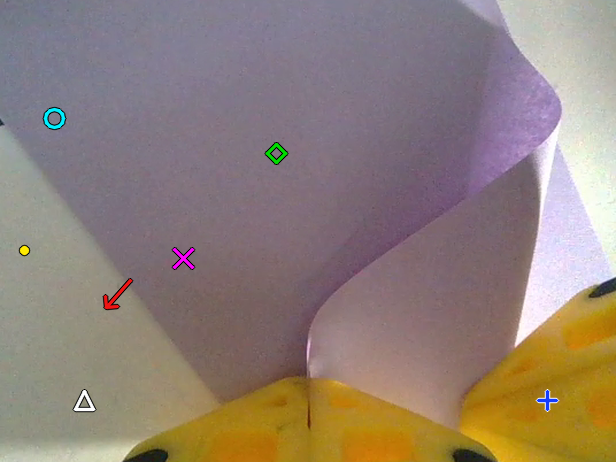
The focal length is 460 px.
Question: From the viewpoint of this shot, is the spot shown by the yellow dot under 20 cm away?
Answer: Yes

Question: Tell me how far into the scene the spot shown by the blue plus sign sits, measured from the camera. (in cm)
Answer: 7.4

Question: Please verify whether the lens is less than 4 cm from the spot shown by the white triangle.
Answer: No

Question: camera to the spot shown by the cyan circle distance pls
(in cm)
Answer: 7.5

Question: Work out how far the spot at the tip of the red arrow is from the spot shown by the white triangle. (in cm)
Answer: 1.7

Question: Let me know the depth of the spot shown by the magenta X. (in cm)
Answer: 8.3

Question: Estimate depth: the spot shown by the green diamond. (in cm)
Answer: 8.8

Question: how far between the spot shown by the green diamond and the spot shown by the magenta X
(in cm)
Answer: 2.7

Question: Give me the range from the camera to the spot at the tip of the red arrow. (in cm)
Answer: 8.0

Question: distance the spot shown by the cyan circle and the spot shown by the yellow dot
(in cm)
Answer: 2.3

